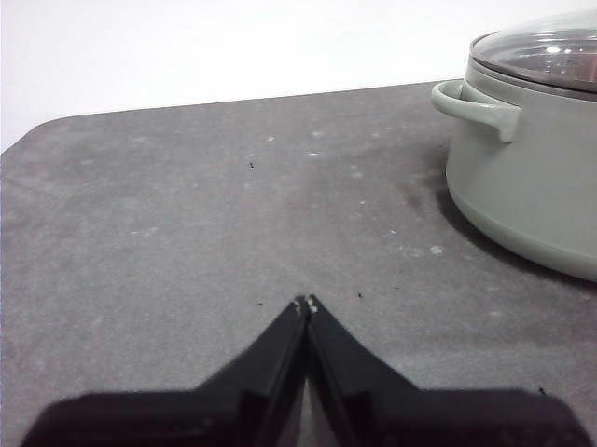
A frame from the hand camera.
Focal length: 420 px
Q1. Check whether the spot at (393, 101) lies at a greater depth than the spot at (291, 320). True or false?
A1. true

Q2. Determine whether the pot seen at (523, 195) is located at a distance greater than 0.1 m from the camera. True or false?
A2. true

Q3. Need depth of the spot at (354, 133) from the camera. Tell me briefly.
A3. 0.586 m or so.

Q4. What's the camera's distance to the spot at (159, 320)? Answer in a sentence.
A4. Its depth is about 0.300 m.

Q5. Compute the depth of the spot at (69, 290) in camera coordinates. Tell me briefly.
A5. Close to 0.333 m.

